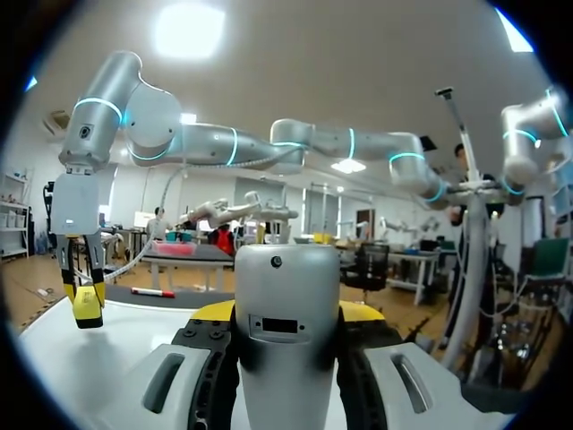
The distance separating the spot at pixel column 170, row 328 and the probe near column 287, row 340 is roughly 0.35 meters.
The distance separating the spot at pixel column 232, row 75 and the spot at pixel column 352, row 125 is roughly 1.89 meters.
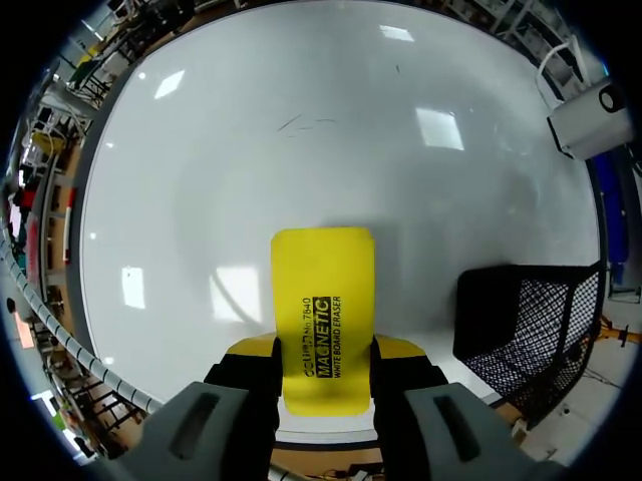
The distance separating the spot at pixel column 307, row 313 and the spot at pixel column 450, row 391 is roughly 0.07 meters.
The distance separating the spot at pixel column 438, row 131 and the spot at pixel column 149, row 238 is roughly 0.27 meters.
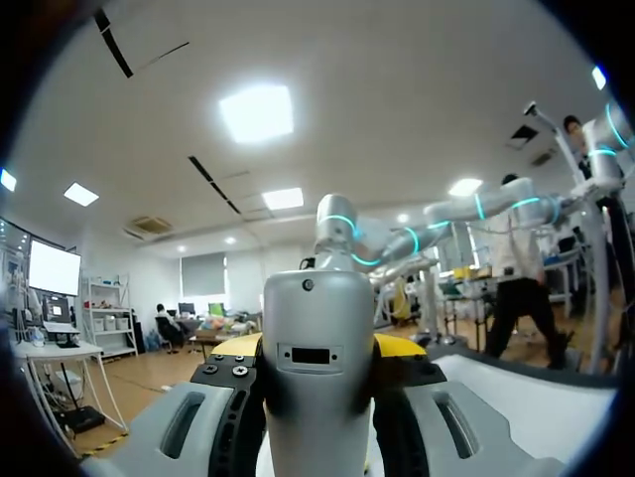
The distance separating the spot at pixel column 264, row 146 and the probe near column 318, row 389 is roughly 2.38 meters.
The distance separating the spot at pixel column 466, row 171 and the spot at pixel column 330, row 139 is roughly 2.71 meters.
